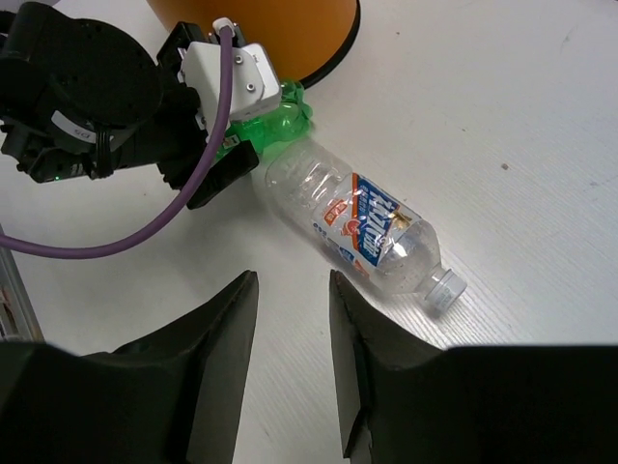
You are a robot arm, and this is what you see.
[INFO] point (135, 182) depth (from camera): 46 cm
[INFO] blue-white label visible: true
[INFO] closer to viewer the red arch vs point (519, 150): not in frame
